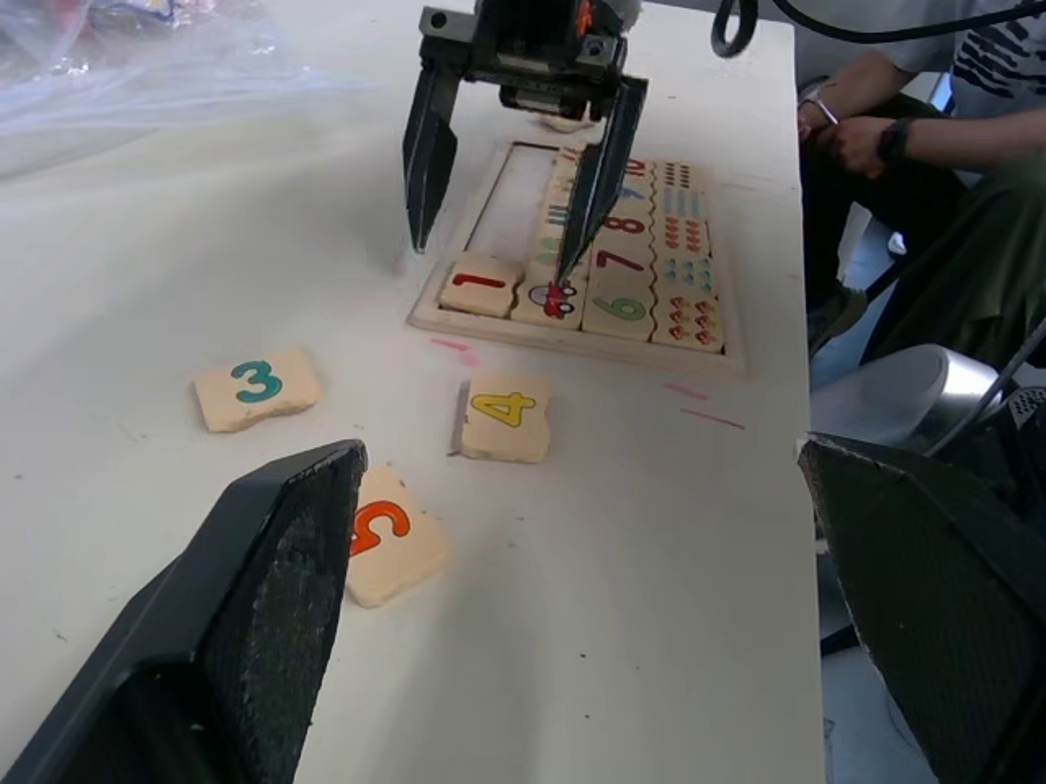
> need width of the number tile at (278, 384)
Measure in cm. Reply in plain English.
The number tile at (278, 384) is approximately 3.7 centimetres in width.
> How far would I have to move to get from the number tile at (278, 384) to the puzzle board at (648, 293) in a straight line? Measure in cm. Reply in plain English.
The 3D distance between the number tile at (278, 384) and the puzzle board at (648, 293) comes to 15.2 centimetres.
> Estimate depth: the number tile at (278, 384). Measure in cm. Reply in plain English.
The number tile at (278, 384) has a depth from the camera of 21.4 centimetres.
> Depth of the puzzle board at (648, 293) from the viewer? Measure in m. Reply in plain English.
The puzzle board at (648, 293) sits 0.273 metres from the camera.
